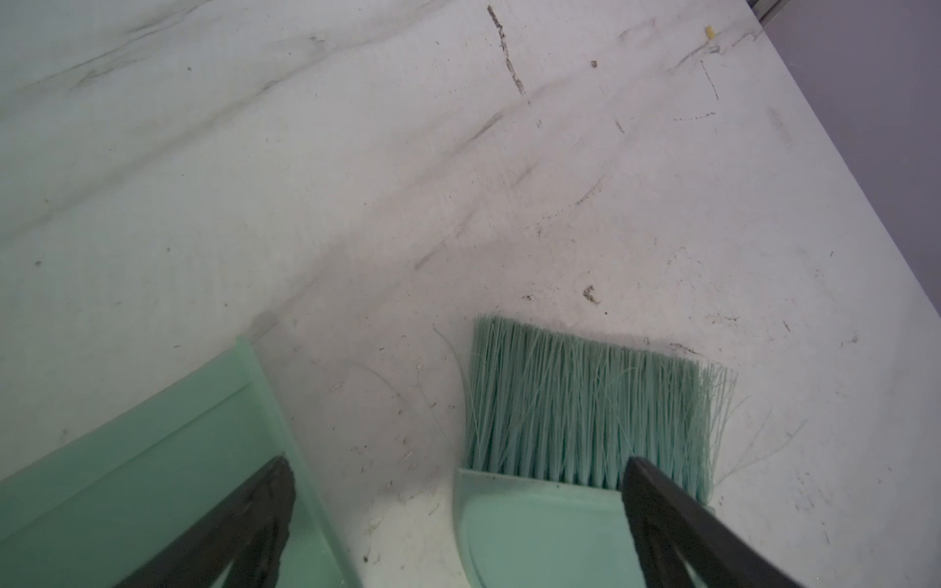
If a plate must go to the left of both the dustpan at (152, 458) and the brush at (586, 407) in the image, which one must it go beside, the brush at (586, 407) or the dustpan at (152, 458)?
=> The dustpan.
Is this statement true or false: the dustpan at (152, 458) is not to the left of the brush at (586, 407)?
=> False.
